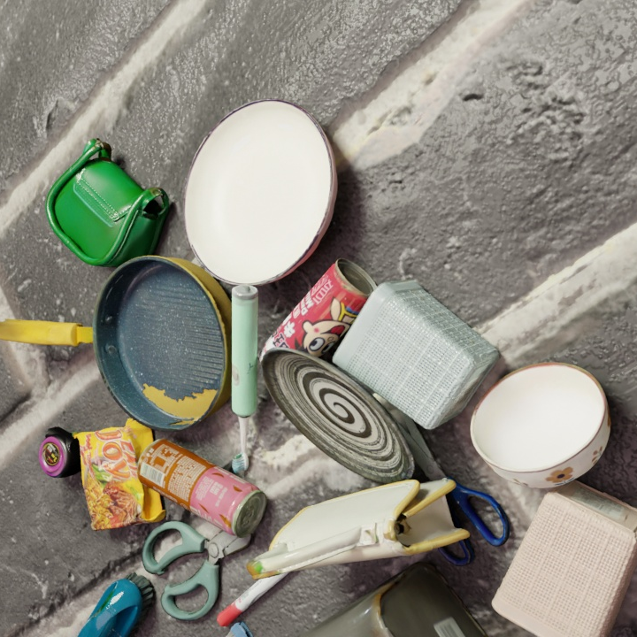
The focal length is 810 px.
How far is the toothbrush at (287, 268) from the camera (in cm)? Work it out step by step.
Opposite edges: (214, 275), (330, 222)
Real size parallel to the image plane ≈ 13.4 cm
Size in the image = √((330 - 214)² + (275 - 222)²) = 128 px
Depth = focal length × real size / size in the image = 810 × 13.4 / 128 = 84.8 cm
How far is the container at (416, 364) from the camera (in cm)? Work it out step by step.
Opposite edges: (360, 309), (474, 392)
Real size parallel to the image plane ≈ 12.7 cm
Size in the image = √((474 - 360)² + (392 - 309)²) = 141 px
Depth = focal length × real size / size in the image = 810 × 12.7 / 141 = 73.0 cm
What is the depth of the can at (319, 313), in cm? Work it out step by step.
Opposite edges: (345, 259), (264, 353)
Real size parallel to the image plane ≈ 12.4 cm
Size in the image = √((345 - 264)² + (353 - 259)²) = 124 px
Depth = focal length × real size / size in the image = 810 × 12.4 / 124 = 81.0 cm
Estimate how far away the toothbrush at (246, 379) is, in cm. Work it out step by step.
Opposite edges: (245, 284), (243, 474)
Real size parallel to the image plane ≈ 19.7 cm
Size in the image = √((245 - 243)² + (474 - 284)²) = 190 px
Depth = focal length × real size / size in the image = 810 × 19.7 / 190 = 84.0 cm
